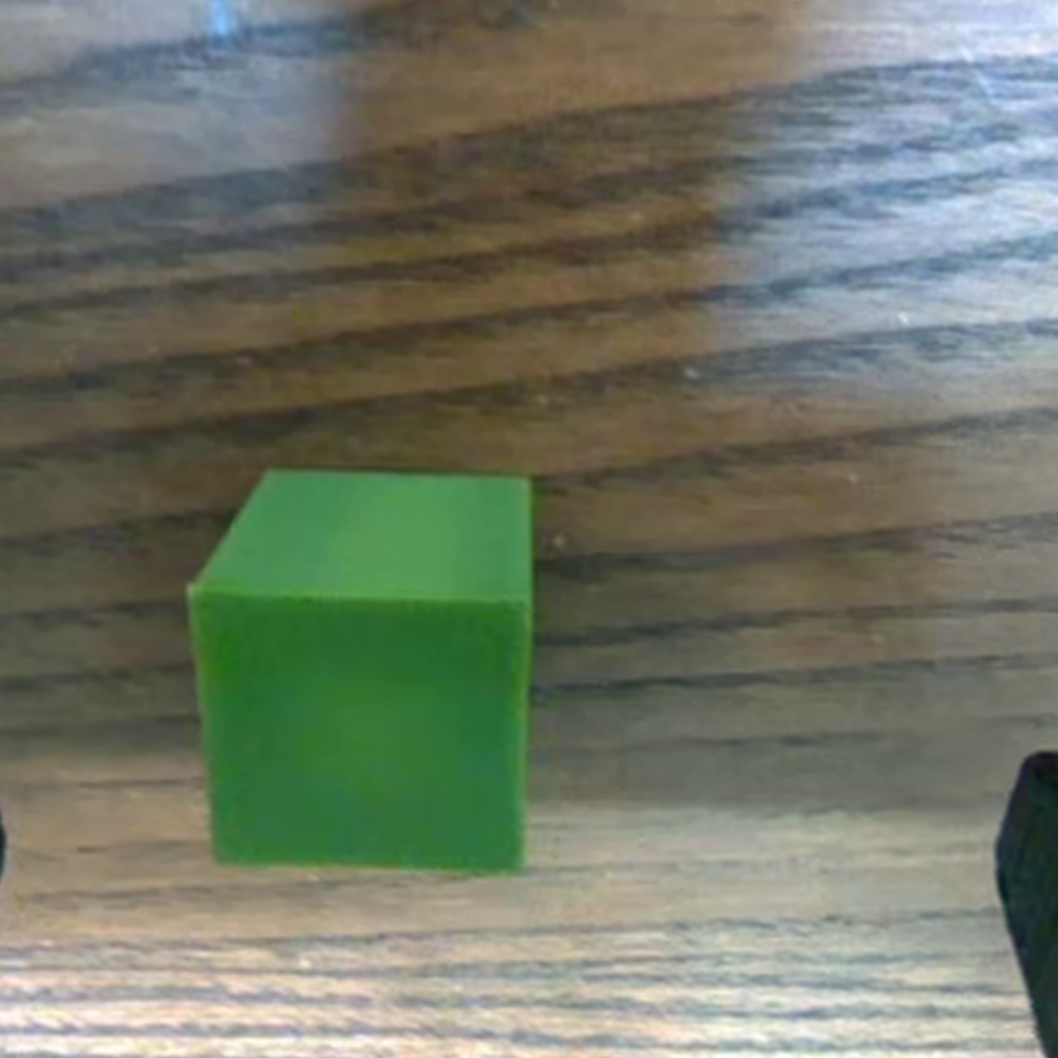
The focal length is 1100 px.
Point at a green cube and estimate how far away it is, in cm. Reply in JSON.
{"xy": [359, 671], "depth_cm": 8.4}
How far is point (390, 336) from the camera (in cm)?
10.3
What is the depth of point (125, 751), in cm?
11.8
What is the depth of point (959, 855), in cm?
12.1
